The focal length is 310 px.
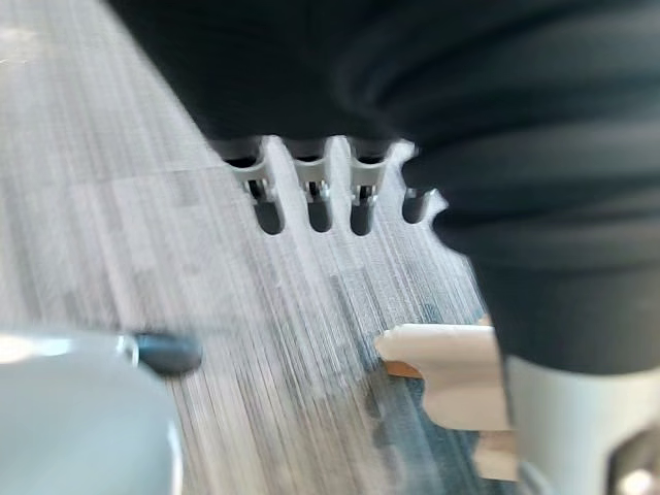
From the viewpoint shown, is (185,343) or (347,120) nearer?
(347,120)

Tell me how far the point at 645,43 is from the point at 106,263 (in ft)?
1.893

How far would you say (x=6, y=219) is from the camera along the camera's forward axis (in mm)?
429

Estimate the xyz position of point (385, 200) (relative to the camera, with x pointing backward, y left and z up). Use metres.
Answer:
(-0.712, -0.106, 0.130)

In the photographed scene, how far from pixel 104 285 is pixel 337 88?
52.8 centimetres

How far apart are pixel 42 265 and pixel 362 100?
561 millimetres

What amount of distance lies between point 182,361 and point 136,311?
10.1cm

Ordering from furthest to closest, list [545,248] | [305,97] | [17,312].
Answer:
1. [17,312]
2. [305,97]
3. [545,248]

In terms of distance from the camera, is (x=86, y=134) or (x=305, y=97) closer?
(x=305, y=97)

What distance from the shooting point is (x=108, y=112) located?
0.497m

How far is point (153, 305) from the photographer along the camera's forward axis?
1.590 feet

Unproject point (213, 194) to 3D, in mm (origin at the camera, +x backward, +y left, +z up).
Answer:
(-541, 217, 110)

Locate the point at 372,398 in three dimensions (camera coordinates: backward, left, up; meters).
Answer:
(-0.604, -0.066, -0.273)

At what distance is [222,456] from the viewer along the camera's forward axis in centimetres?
49.9

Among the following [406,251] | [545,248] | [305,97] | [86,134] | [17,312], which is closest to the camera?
[545,248]

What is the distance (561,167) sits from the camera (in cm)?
5.0

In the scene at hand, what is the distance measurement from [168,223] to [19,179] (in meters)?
0.202

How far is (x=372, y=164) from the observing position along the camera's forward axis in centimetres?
14.5

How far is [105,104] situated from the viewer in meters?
0.498

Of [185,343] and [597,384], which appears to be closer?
[597,384]

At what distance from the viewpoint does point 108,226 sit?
1.549ft

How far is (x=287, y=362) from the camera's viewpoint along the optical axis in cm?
56.4

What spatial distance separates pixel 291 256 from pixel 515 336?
21.52 inches
